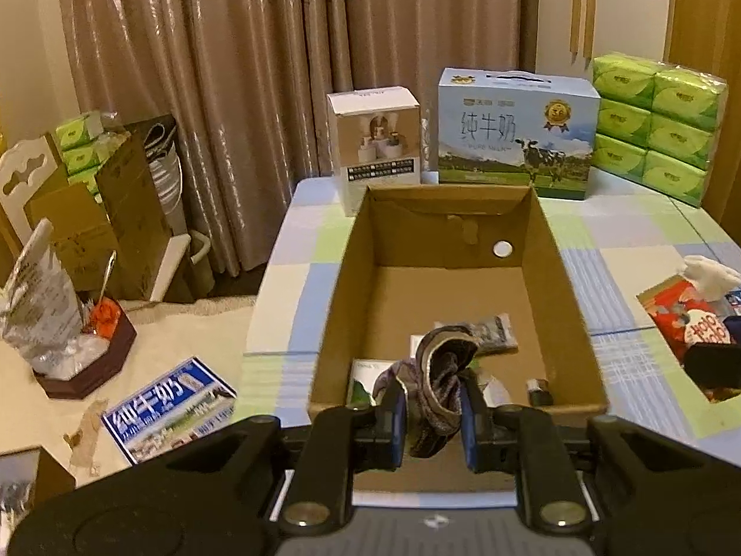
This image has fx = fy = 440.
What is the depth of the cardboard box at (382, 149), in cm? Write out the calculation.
Physical size ≈ 14.0 cm
Edge pixels: (332, 155), (420, 145)
Size in pixels = √((420 - 332)² + (155 - 145)²) = 89 px
Distance from the camera = focal length × physical size / size in pixels = 440 × 14.0 / 89 = 69.2 cm
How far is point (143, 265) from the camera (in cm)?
104.8
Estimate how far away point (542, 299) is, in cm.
48.9
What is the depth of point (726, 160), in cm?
89.6
